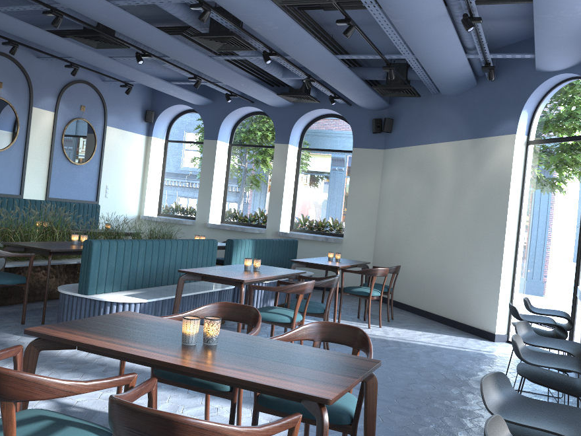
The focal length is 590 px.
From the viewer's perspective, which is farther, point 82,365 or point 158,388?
point 82,365

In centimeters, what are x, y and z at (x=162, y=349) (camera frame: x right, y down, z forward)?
(-54, 55, 249)

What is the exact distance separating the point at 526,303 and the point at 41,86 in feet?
27.7

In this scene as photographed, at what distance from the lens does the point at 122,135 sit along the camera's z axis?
11.9 meters

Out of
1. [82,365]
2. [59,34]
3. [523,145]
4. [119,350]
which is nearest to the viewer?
[119,350]

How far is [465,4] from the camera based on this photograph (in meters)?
5.40

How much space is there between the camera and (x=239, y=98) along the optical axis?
1172cm

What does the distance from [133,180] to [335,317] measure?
650 centimetres

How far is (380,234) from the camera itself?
10357 millimetres

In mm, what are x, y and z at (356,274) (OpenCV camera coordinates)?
(1197, 1027, 10650)

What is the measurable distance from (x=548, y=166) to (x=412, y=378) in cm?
349

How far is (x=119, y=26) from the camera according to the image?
700 centimetres

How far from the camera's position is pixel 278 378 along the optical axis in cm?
223

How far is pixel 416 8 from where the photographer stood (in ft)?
17.7

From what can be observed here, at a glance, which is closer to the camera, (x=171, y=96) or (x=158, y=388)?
(x=158, y=388)

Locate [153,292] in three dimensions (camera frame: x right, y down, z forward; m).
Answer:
(-1.37, 0.74, 5.88)

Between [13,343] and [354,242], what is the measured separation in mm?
6594

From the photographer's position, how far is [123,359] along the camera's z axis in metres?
2.58

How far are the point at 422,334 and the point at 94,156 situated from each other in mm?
7079

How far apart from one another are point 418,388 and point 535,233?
325cm

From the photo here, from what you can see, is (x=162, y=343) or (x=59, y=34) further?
(x=59, y=34)

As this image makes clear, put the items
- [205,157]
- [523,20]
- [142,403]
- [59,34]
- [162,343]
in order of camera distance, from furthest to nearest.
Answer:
[205,157]
[59,34]
[523,20]
[142,403]
[162,343]

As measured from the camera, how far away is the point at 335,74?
8.28 metres
